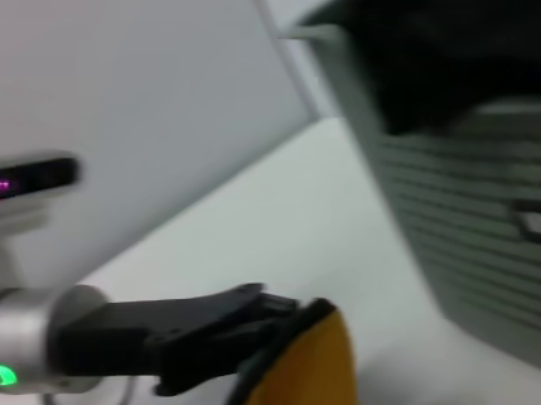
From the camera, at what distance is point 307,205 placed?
2.379 feet

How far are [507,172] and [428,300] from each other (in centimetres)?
19.3

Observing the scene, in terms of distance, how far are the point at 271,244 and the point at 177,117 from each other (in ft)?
0.881

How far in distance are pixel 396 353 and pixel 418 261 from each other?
59mm

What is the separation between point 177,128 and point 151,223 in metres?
0.114

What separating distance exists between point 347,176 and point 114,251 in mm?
293

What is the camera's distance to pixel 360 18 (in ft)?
1.019

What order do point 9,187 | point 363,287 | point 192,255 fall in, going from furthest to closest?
point 192,255 > point 363,287 > point 9,187

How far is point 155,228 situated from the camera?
0.888 m

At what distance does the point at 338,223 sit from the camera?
0.652 m

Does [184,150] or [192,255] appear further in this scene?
[184,150]

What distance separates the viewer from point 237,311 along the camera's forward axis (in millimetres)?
366

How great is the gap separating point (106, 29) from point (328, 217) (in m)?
0.343

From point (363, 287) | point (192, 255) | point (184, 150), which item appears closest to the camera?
point (363, 287)

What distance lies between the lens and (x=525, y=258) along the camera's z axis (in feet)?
1.084

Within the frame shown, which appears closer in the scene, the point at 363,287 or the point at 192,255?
the point at 363,287

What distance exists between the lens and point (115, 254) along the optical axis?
0.876m

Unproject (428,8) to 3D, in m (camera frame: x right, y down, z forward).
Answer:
(0.060, -0.074, 0.288)

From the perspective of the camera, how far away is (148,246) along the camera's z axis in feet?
2.738

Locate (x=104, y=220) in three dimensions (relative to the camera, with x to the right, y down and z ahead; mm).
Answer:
(-184, 20, 865)

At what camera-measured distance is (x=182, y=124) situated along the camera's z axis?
0.892 meters

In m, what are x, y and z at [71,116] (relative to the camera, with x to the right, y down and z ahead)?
(-0.211, -0.091, 0.837)
